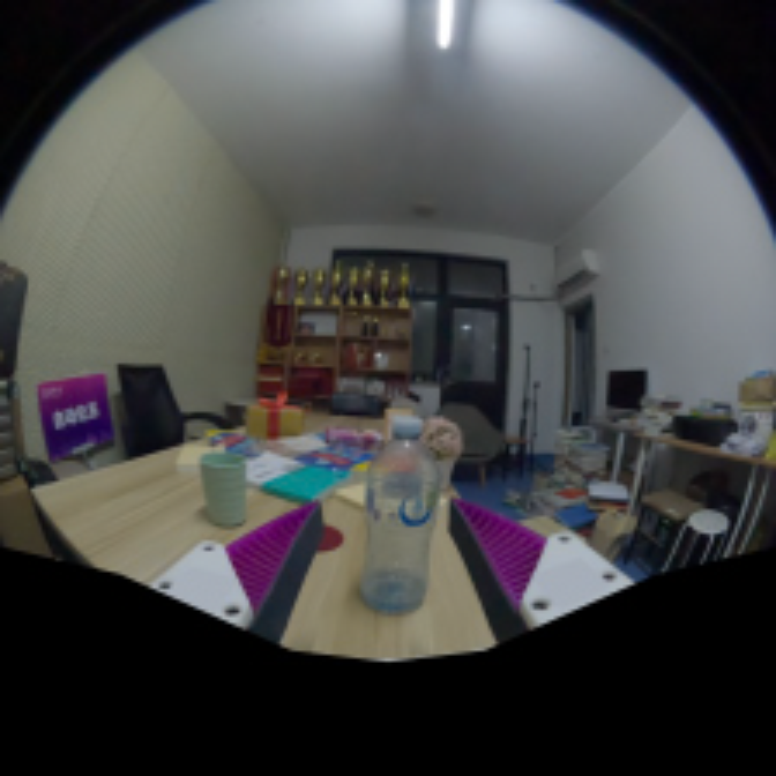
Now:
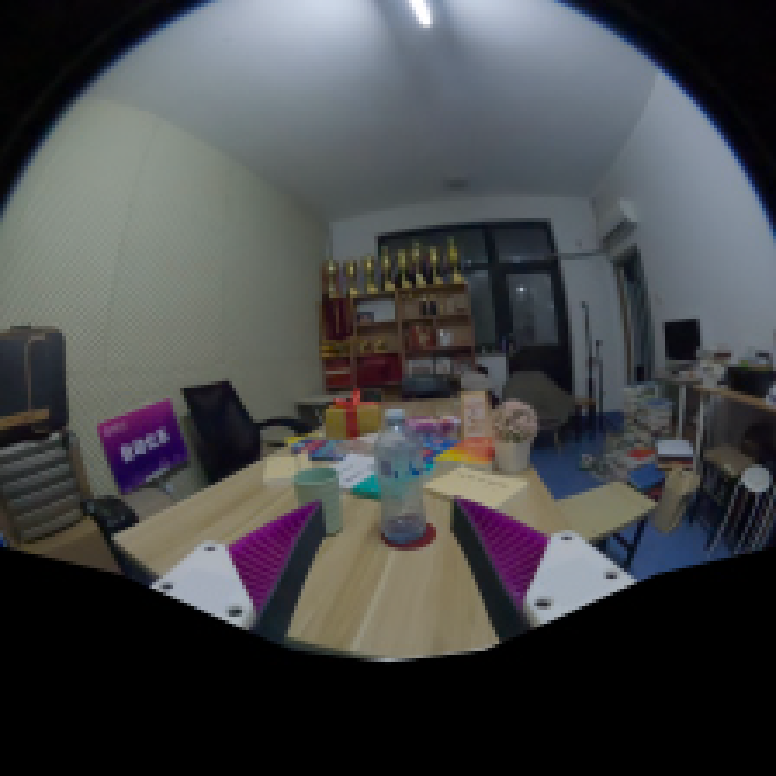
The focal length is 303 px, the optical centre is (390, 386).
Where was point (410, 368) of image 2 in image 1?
[342, 386]
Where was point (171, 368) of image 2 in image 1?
[112, 343]
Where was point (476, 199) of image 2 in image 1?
[439, 229]
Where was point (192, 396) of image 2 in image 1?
[126, 374]
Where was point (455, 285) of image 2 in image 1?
[400, 310]
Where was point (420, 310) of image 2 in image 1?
[362, 329]
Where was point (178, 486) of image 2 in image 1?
[99, 463]
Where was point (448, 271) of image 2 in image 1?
[396, 296]
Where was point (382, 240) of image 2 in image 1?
[337, 255]
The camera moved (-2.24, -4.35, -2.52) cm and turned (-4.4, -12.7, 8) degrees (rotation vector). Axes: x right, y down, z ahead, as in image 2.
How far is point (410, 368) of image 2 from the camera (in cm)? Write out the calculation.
In image 1: (342, 386)
Lens distortion: small
With the camera's turn undone = (342, 386) rotated by (4.4, 12.7, -8) degrees = (408, 365)
Shift in y = 365 − 368 = -3 px, too small to triangulate
Depth ≈ 355.5 cm
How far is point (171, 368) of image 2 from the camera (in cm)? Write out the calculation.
In image 1: (112, 343)
Lens distortion: too large to triangulate
Depth ≈ 167.4 cm
